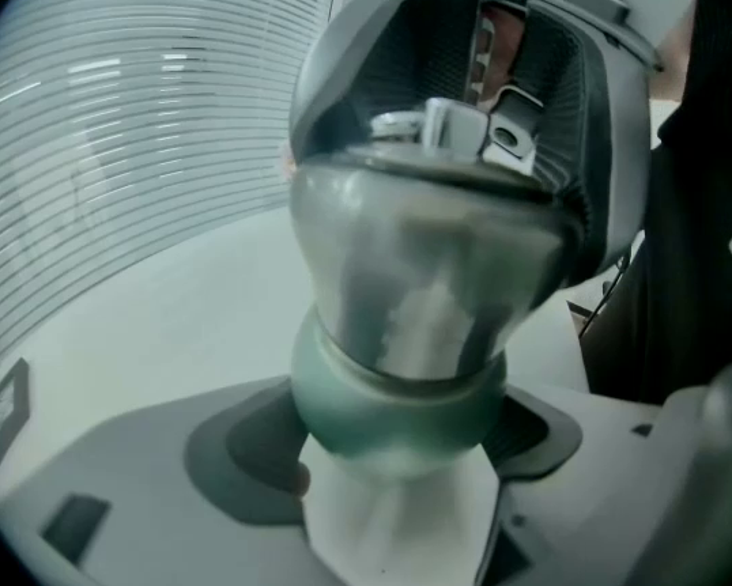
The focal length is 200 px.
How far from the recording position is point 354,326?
0.063 meters

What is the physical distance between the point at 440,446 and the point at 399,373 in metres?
0.043

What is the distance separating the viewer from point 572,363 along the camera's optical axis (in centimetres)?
14.6

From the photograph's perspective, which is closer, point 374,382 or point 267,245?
point 374,382

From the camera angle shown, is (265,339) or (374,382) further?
(265,339)

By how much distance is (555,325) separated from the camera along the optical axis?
0.188 metres

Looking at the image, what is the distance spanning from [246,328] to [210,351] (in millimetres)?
39

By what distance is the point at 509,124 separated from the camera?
0.079m

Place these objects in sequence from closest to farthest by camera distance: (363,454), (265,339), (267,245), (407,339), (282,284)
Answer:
1. (407,339)
2. (363,454)
3. (265,339)
4. (282,284)
5. (267,245)

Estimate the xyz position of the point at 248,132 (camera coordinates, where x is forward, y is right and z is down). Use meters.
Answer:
(0.334, -0.258, -0.329)

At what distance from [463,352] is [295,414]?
0.296 ft

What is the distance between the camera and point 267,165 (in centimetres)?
40.6

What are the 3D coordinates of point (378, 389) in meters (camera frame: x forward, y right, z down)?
(0.069, 0.004, 0.034)

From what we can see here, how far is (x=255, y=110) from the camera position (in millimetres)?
317

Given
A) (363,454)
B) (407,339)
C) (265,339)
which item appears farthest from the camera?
(265,339)

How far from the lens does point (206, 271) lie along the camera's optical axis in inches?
9.87

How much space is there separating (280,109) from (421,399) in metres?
0.579

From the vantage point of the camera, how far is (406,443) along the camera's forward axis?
72 mm

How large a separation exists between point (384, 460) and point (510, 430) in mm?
60

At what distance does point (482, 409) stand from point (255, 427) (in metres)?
0.092

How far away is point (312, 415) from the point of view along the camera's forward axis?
0.272 ft

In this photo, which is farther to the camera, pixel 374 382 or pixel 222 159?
pixel 222 159

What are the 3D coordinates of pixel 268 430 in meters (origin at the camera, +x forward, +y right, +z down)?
(0.079, -0.043, 0.060)
